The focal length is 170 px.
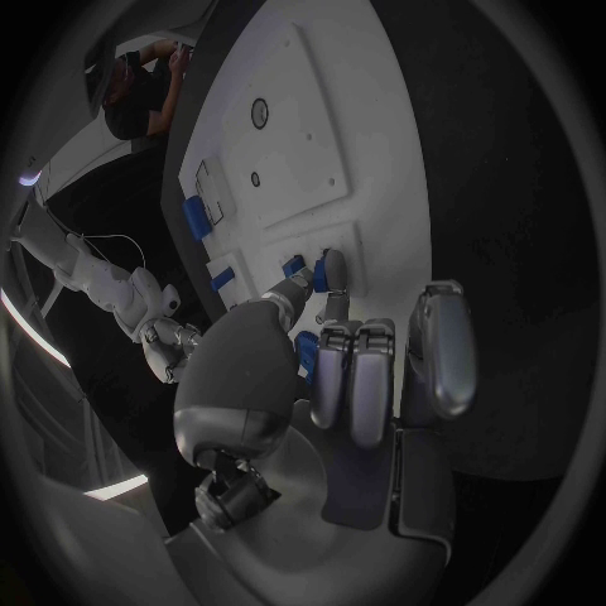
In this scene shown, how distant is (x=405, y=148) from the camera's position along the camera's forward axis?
7.4 centimetres

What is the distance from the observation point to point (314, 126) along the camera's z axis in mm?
90

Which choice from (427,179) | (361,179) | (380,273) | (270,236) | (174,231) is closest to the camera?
(427,179)

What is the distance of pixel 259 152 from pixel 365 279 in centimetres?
12.6

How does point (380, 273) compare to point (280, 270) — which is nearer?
point (380, 273)

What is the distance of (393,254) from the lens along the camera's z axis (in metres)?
0.111

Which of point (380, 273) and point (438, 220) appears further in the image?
point (380, 273)

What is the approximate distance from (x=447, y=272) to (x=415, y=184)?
53 millimetres

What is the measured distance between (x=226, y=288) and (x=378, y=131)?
0.311 metres

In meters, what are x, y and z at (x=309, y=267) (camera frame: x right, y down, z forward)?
(0.003, -0.027, 0.158)

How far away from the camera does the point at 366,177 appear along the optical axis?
0.318ft

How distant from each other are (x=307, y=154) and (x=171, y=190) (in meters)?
0.450

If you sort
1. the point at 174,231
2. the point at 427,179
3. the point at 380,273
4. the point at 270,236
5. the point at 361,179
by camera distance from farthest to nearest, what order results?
1. the point at 174,231
2. the point at 270,236
3. the point at 380,273
4. the point at 361,179
5. the point at 427,179

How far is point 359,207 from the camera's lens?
11.1 centimetres

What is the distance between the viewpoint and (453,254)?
8.7 centimetres

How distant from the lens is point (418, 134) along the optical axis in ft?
0.219

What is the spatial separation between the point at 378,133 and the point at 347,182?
0.033 meters

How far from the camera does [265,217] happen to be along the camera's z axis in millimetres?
162

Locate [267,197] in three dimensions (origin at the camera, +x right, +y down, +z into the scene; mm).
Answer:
(-37, -79, 147)

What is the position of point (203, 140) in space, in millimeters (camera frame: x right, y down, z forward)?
(-140, -178, 170)

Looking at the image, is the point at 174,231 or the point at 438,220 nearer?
the point at 438,220

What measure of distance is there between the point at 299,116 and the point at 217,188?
134 millimetres

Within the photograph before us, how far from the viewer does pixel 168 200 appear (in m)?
0.378
